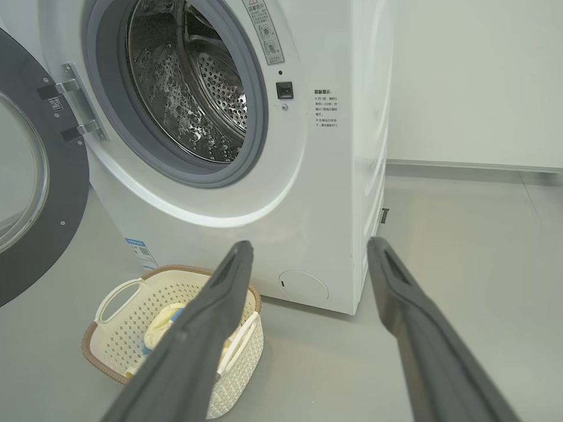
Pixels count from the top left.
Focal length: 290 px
Input: How far back is pixel (97,247) relative to pixel (559,133), as seen by the camera? Tell me briefly.
Output: About 22.0 cm.
Input: From this vantage point, how far off is pixel (92,164)? Tell me briefly.
Output: The camera is 61.7 cm from pixel (92,164).
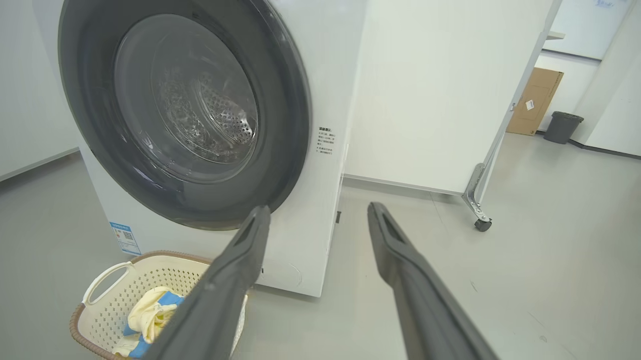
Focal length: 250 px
Input: From this vantage point, how far off is pixel (368,132)? Tell me briefly.
Output: The camera is 104.4 cm from pixel (368,132).
